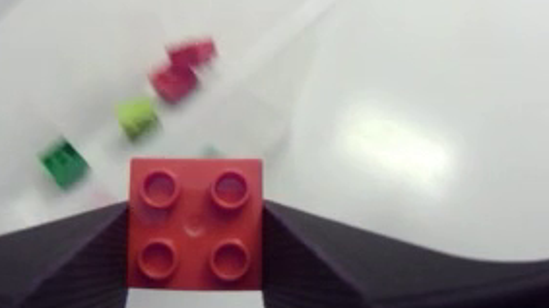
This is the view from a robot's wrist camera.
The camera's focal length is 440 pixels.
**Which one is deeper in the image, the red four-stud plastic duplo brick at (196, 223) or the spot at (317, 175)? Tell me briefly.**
The spot at (317, 175) is further.

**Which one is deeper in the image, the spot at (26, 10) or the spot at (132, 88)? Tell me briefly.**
The spot at (132, 88) is further.

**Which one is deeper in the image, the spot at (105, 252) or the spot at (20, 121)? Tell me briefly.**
The spot at (20, 121) is further.

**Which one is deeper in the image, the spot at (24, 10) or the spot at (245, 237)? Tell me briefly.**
The spot at (24, 10) is further.

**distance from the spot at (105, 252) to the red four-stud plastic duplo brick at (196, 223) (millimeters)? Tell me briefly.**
27 millimetres

